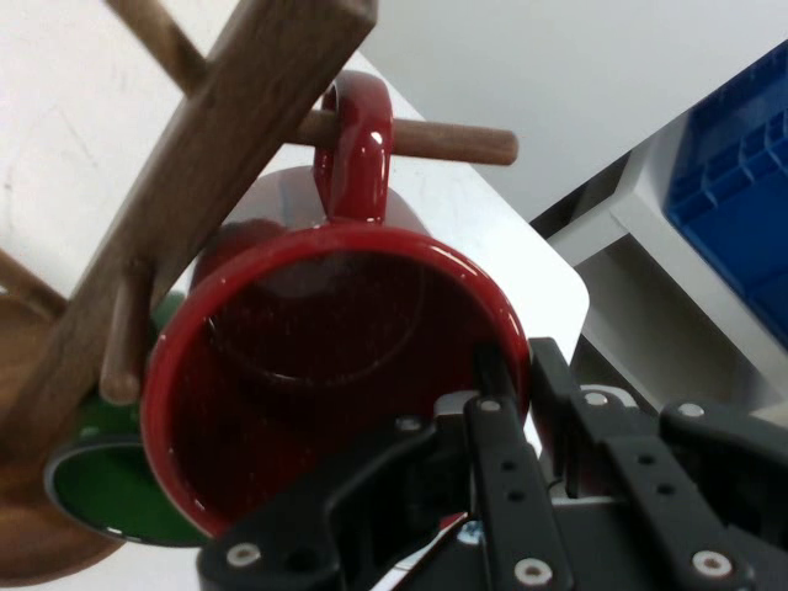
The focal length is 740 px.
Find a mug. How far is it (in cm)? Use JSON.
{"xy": [315, 333], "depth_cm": 25.5}
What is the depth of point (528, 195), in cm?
120.0
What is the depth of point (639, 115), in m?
1.04
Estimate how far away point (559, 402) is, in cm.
15.9
